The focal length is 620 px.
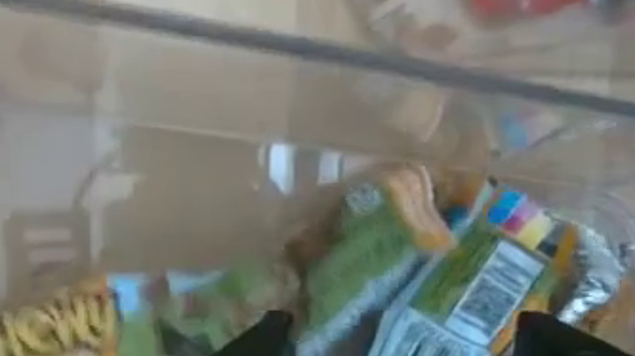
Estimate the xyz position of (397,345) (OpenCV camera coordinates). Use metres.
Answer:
(0.020, 0.042, 0.152)

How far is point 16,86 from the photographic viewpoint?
0.146 meters

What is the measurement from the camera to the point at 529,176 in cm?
17.6

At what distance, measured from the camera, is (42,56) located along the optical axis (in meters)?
0.148

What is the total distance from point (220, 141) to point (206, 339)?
5.0cm

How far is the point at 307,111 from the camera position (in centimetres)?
16.2

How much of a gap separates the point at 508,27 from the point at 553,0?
0.017 meters

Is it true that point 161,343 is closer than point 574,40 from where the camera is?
Yes

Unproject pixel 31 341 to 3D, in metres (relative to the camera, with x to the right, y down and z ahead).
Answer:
(-0.068, 0.039, 0.147)

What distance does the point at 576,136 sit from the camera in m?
0.179

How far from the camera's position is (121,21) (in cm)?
15.1

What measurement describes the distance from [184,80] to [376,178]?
0.055 metres

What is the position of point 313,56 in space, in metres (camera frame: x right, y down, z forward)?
(-0.001, -0.031, 0.162)

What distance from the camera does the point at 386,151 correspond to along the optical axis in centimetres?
16.7

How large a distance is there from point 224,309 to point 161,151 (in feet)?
0.139

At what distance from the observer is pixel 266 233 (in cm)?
16.0

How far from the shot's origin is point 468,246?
15.5 cm

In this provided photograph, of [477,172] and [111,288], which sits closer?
[111,288]

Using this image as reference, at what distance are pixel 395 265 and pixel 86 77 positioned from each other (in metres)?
0.087
